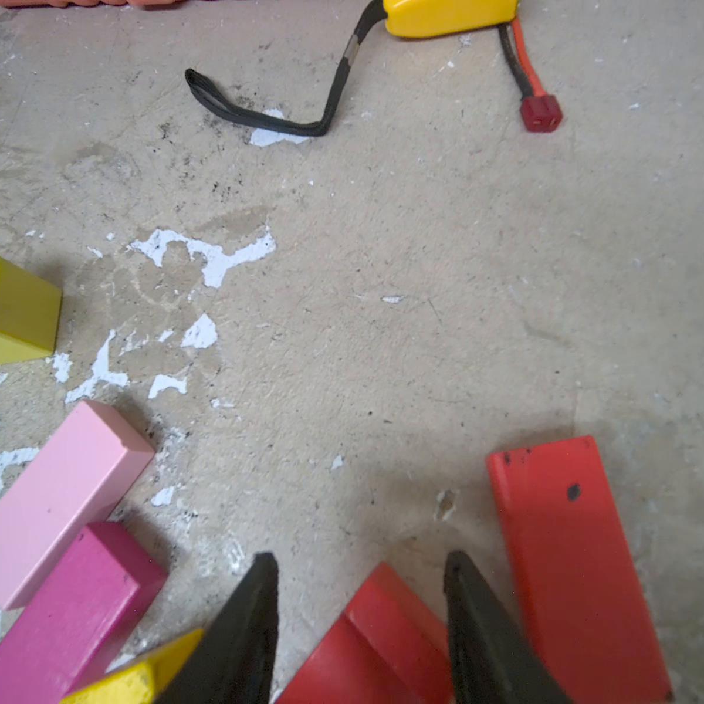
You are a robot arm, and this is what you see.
If someone slid the pink bar at column 71, row 487 over to the red bar at column 584, row 607, would it travel up or down in the frame?
a) up
b) down
Answer:
b
Is the pink bar at column 71, row 487 horizontally offset to the right of the gripper?
a) No
b) Yes
Answer:
a
Direction check: does moving the red bar at column 584, row 607 to the pink bar at column 71, row 487 mean going left or right in the image?
a) right
b) left
Answer:
b
